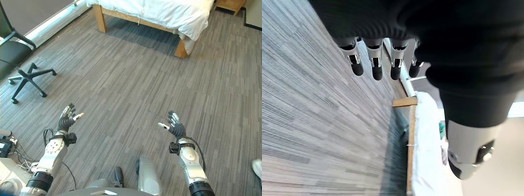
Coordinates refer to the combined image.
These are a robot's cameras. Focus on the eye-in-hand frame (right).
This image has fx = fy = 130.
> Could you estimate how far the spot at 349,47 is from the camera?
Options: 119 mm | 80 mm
119 mm
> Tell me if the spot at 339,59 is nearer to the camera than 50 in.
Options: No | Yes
Yes
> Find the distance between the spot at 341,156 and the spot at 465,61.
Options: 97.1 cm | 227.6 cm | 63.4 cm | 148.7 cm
97.1 cm
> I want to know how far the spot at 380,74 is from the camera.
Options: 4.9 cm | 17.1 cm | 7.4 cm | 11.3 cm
17.1 cm
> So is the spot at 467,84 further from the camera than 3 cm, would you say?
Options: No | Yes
Yes
